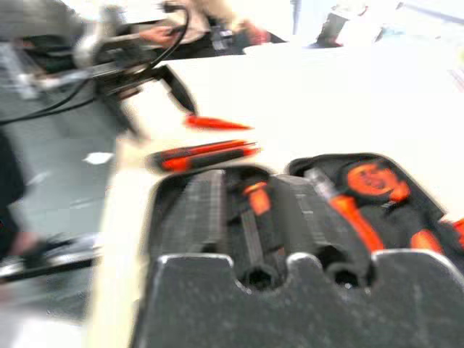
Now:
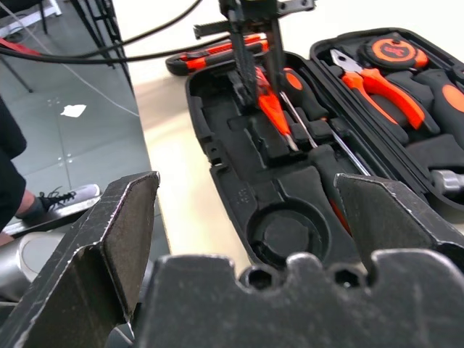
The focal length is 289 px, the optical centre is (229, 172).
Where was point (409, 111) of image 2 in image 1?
hidden
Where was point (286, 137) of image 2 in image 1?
hidden
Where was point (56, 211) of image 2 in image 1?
[52, 258]
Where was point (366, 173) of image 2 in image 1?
hidden
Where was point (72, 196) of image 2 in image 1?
[68, 245]
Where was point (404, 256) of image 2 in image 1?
on the gripper
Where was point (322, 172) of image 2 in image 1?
hidden
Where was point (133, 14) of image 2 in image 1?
[141, 100]
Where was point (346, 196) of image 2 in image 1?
on the gripper
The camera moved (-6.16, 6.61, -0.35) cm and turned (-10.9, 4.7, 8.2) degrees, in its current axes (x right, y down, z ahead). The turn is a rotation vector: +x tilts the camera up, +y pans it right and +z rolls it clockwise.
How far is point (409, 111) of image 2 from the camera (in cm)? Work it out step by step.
In image 1: hidden, so can't triangulate
Depth by eye ≈ 27.2 cm
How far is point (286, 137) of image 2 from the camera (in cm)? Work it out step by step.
In image 1: hidden, so can't triangulate
Depth by eye ≈ 26.1 cm
